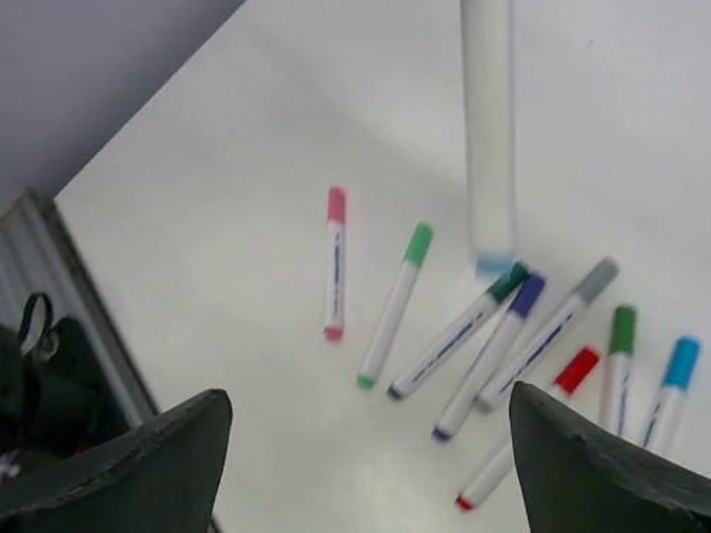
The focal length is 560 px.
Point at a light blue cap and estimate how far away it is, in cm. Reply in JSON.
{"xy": [687, 347], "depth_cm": 31.1}
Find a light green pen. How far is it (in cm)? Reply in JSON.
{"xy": [418, 245], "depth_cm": 39.7}
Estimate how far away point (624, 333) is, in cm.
32.5
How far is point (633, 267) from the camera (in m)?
0.34
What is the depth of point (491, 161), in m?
0.15
